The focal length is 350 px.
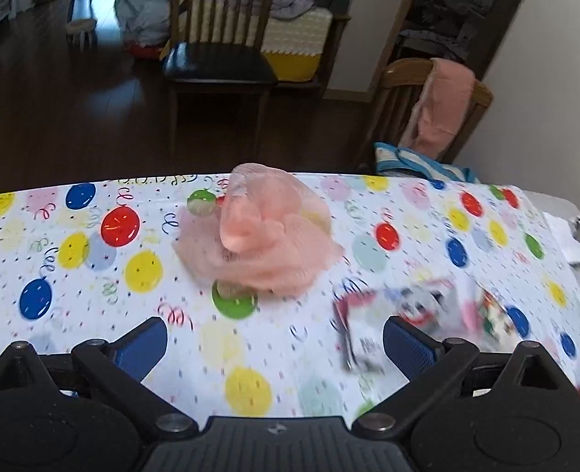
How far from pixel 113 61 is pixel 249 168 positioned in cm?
225.4

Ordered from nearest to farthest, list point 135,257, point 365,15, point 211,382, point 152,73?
1. point 211,382
2. point 135,257
3. point 365,15
4. point 152,73

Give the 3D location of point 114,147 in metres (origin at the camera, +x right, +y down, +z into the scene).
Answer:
(-0.793, -0.406, 1.402)

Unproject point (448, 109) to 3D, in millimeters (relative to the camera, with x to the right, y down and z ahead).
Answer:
(471, -371, 899)

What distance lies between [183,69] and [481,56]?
7.242 ft

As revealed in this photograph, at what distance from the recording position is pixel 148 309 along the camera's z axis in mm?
294

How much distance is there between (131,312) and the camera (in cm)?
28.8

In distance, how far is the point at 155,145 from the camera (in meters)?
1.458

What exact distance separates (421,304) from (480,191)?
33.4 centimetres

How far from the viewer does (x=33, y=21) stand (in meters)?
2.254

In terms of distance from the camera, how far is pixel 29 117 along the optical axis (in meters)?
1.424

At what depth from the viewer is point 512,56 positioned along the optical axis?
2.578 feet

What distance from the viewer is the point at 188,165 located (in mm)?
1388

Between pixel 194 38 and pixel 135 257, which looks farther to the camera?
pixel 194 38

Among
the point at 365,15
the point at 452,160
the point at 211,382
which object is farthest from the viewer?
the point at 365,15

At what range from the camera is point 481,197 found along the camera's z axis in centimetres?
51.6

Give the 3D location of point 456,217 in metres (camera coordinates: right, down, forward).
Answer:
(0.244, -0.027, 0.469)

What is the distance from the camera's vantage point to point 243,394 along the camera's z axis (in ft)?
0.884

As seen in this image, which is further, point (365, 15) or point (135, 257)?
point (365, 15)

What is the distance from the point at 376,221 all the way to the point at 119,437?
0.405 m

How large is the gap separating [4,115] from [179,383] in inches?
81.75

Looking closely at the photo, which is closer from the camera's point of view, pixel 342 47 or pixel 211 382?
pixel 211 382

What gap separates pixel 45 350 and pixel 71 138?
60.25 inches
